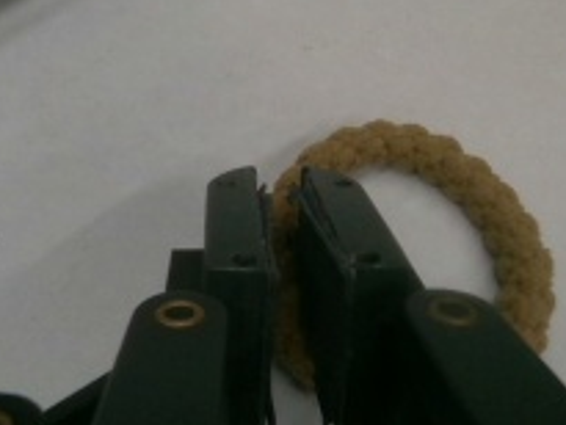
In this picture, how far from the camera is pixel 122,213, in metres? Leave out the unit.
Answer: 0.113
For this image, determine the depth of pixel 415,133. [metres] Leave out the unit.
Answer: 0.108
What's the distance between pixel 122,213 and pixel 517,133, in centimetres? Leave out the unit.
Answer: 8.7
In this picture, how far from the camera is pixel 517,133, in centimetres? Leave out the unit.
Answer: 13.6
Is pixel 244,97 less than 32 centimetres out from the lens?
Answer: yep
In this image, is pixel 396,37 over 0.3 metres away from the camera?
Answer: nope
